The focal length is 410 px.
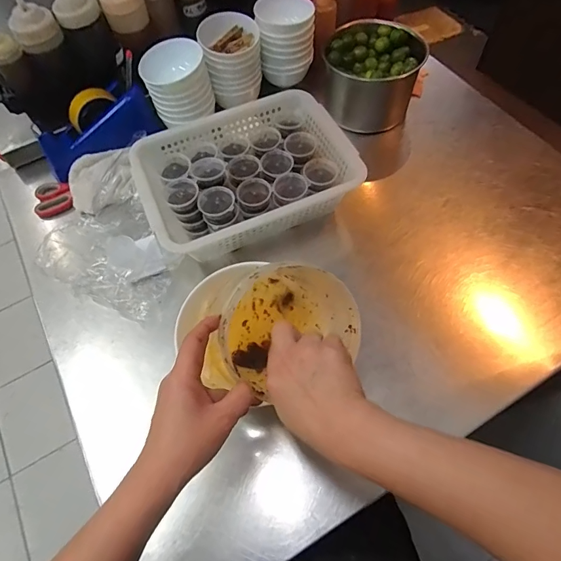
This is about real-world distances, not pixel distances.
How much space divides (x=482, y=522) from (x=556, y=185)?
0.632 meters

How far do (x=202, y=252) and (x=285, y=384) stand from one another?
0.331m

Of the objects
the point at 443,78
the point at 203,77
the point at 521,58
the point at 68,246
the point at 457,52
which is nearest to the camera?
the point at 68,246

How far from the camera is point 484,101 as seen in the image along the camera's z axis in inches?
30.89

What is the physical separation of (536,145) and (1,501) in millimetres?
1653

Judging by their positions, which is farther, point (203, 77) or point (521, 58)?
point (521, 58)

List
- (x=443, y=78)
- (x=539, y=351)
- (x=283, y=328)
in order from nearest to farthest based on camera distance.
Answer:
1. (x=283, y=328)
2. (x=539, y=351)
3. (x=443, y=78)

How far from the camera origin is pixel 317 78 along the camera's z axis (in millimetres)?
815

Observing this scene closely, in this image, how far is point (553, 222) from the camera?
639 millimetres

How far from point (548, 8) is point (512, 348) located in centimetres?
188.2

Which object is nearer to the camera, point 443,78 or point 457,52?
point 443,78

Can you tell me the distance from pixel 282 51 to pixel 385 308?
50.9cm

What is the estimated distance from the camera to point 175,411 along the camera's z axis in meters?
0.325

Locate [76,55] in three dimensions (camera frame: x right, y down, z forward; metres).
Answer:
(-0.339, -0.374, 0.677)

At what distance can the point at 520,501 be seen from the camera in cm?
22.9

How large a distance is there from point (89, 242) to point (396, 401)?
20.23 inches

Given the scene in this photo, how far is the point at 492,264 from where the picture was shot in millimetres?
611

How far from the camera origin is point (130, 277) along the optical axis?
58.5cm

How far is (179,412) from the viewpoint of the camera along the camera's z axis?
32.4 cm

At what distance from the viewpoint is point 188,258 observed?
62.4cm

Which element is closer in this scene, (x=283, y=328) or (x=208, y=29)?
(x=283, y=328)

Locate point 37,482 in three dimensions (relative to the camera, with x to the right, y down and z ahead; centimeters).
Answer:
(-74.5, 62.0, 125.1)

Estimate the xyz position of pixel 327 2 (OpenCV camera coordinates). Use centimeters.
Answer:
(8.6, -50.9, 74.7)
